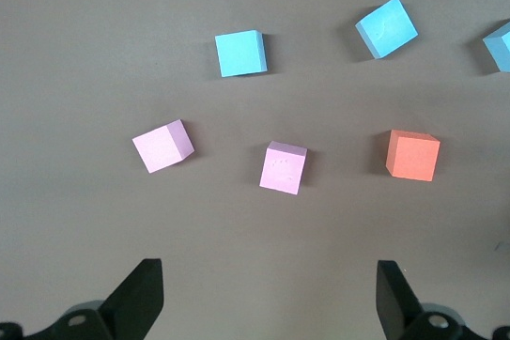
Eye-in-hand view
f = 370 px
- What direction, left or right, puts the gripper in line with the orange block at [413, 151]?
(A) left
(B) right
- (B)
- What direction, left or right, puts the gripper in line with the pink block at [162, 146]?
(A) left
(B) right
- (A)
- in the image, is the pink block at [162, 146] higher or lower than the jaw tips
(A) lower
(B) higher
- (B)
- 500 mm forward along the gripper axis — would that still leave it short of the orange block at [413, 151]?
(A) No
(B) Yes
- (A)
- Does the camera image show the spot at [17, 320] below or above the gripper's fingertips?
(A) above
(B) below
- (B)
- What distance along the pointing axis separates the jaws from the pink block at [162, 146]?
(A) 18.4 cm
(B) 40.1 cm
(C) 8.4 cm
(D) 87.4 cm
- (B)
